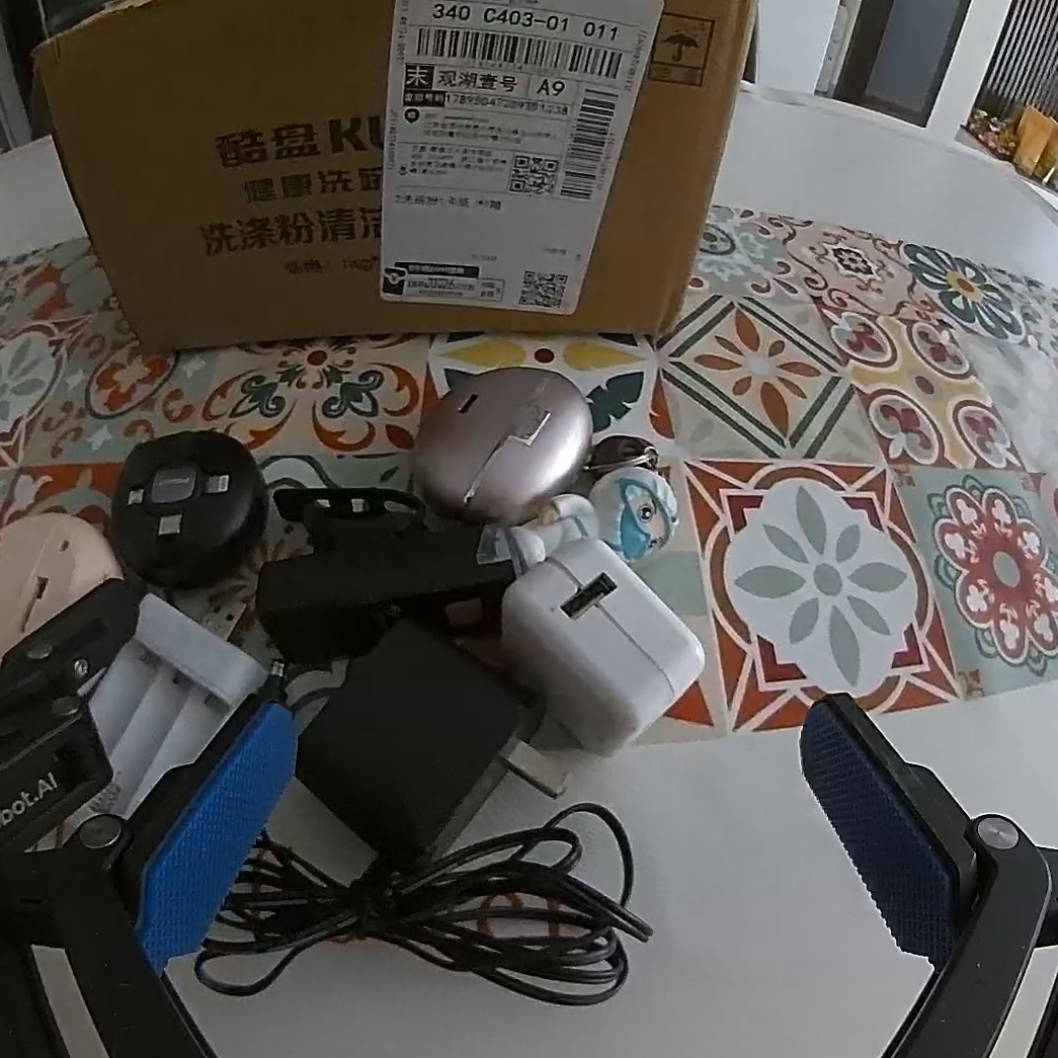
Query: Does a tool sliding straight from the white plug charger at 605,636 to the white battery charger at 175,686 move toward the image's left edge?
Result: yes
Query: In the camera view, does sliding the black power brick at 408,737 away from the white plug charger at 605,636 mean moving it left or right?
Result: left
